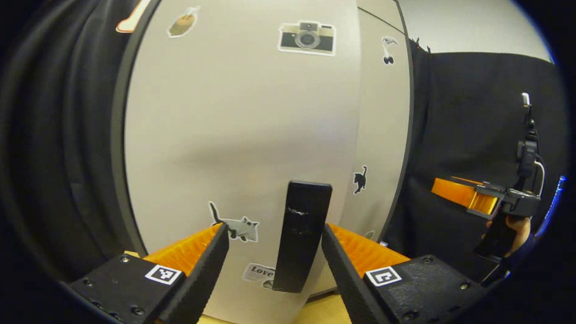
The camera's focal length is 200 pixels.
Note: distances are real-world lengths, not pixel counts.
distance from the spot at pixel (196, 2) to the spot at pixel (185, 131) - 16.3 centimeters
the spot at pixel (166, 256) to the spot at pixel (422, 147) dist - 123.0 centimeters
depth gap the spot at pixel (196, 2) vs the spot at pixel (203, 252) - 2.2 centimeters
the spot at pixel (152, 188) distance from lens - 16.2 centimeters
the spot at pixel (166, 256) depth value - 8.7 centimeters
